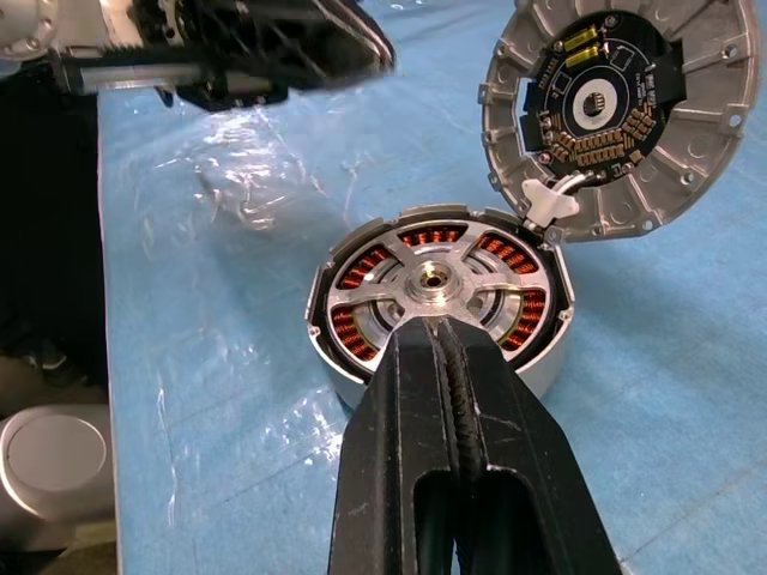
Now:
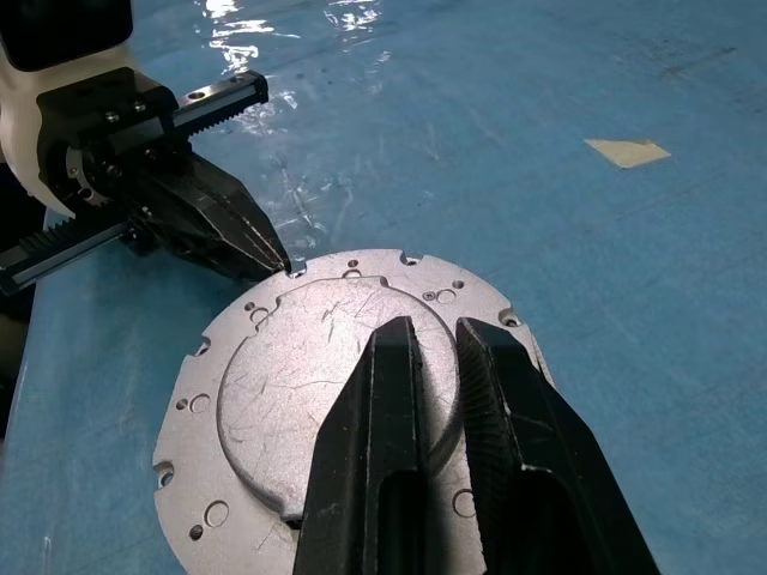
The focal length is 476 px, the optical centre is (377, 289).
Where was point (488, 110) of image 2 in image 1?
[456, 111]
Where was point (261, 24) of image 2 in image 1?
hidden
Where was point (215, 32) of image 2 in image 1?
hidden
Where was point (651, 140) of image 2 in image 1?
hidden
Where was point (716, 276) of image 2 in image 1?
hidden
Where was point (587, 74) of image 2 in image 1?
hidden
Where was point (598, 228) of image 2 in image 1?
hidden
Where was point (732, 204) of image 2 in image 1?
hidden
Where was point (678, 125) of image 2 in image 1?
hidden
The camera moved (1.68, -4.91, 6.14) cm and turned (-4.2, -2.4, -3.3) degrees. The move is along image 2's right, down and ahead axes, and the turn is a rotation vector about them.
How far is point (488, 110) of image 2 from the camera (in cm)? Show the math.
Match in image 1: (456, 111)
Lens distortion: small
With the camera's turn undone = (456, 111) rotated by (4.2, 2.4, 3.3) degrees = (491, 74)
Shift in y = 74 - 110 = -36 px
Pixels from centre = 74 - 289 = -215 px
Depth = (focal length × move down - pixels from centre × move ahead) / shift = (476 × (-4.91) - (-215) × 6.14) / (-36) = (-2337.16 - (-1320.1)) / (-36) = -1017.06 / (-36) = 28.3 cm
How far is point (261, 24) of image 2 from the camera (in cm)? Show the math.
Match in image 1: hidden, so can't triangulate
Estimated depth ≈ 42.3 cm
